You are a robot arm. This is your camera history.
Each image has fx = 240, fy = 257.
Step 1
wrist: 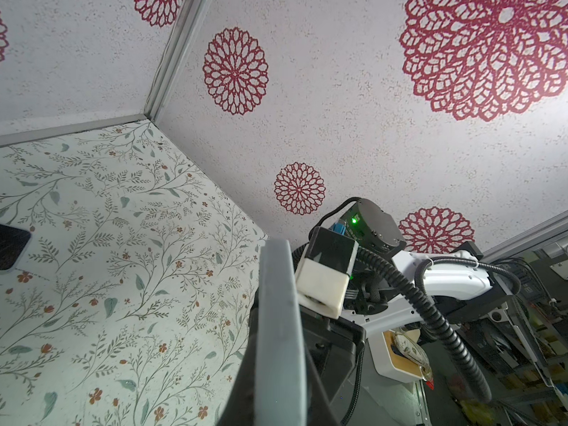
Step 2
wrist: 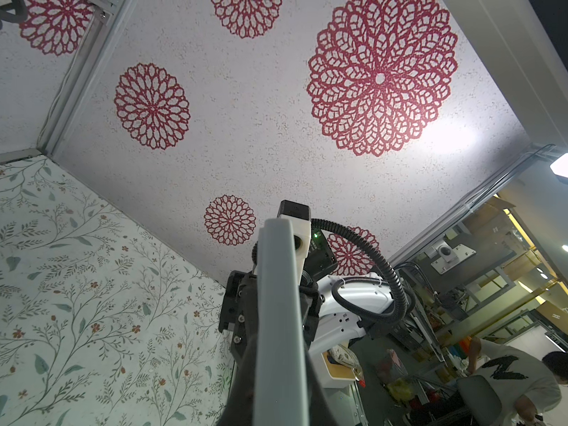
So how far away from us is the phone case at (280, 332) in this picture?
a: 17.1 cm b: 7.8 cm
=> b
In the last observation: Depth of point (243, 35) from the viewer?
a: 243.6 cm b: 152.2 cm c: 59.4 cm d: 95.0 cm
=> c
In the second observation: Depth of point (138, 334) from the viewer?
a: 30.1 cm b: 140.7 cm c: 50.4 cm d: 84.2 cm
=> c
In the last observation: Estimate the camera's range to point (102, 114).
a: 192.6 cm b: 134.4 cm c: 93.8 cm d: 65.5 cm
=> d
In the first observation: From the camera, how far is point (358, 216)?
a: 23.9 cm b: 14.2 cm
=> a
